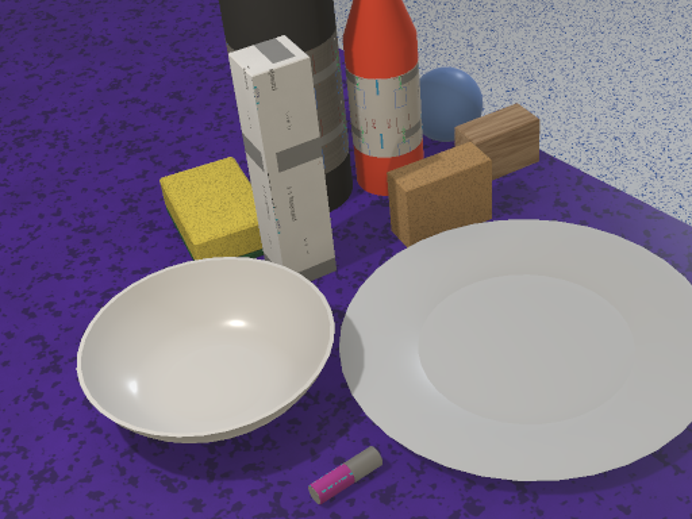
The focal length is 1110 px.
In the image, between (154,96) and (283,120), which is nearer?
(283,120)

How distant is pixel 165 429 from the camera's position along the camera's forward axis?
757 mm

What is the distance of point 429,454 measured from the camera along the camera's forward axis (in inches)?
28.05

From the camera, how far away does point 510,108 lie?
3.160 ft

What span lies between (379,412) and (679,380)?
0.204 meters

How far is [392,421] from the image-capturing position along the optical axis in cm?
73.9

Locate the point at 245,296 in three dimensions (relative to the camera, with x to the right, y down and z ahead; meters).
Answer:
(-0.076, 0.028, 0.836)

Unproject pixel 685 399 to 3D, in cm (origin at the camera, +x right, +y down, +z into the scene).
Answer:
(22.5, 9.3, 73.0)

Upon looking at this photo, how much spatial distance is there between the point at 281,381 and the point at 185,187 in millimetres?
226

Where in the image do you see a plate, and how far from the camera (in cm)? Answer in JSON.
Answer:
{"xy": [529, 350], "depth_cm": 79.1}

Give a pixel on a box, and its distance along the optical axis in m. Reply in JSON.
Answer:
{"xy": [284, 154], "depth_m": 0.798}

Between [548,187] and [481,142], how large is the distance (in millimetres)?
71

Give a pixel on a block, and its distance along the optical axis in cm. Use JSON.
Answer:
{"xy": [504, 138], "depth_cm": 94.0}

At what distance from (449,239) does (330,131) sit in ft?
0.430

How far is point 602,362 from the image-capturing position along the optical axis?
0.775 m

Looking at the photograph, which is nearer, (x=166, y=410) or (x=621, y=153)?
(x=166, y=410)

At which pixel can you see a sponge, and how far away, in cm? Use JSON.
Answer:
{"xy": [214, 211], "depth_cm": 90.5}

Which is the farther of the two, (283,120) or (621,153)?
(621,153)

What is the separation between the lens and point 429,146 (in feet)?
3.315

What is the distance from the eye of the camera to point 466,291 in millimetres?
847

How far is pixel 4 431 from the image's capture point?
0.783 meters
